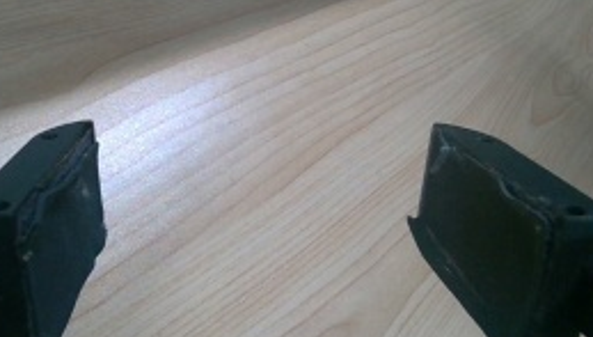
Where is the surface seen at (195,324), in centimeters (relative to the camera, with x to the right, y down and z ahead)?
(-3.2, 4.9, 15.5)

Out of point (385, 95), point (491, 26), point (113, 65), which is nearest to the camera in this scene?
point (113, 65)

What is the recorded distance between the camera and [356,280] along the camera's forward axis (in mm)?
198

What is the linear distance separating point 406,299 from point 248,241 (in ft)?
0.24

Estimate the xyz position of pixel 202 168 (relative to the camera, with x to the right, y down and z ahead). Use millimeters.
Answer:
(-35, 0, 181)

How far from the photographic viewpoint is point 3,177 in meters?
0.07

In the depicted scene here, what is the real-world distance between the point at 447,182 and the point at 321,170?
11.6cm

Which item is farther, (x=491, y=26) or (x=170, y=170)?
(x=491, y=26)

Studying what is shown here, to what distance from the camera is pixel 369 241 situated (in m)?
0.21

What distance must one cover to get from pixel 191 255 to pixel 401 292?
0.09 m

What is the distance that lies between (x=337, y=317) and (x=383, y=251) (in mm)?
40

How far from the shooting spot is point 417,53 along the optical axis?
0.30 metres

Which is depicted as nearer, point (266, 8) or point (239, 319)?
point (239, 319)

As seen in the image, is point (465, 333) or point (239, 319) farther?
point (465, 333)

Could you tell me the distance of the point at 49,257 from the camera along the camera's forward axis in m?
0.07

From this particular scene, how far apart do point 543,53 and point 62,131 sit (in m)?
0.39

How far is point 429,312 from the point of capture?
0.696 ft

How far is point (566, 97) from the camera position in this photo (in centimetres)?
38.1

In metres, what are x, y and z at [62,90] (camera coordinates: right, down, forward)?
(-0.081, -0.027, 0.163)

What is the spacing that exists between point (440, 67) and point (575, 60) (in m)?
0.18

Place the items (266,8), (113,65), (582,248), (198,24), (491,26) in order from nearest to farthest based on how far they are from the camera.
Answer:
(582,248) < (113,65) < (198,24) < (266,8) < (491,26)

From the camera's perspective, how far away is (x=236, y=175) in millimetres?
189

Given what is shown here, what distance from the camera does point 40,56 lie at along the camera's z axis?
16.4cm
